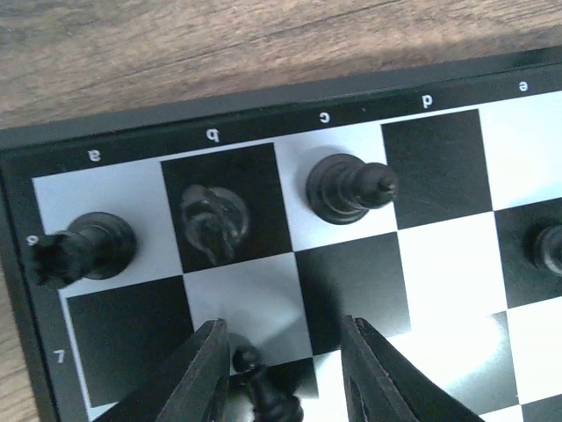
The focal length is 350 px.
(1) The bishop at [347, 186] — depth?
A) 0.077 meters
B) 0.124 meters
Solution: A
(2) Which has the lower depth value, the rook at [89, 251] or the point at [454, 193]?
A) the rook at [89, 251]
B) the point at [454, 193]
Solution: A
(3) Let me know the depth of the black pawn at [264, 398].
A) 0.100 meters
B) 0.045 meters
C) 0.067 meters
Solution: A
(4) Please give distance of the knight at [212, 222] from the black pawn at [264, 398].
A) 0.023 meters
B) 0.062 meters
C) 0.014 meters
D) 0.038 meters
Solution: B
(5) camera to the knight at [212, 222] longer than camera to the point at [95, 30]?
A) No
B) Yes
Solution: A
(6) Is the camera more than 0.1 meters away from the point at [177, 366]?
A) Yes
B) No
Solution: B
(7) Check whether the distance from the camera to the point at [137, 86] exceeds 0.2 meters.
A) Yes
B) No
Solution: B
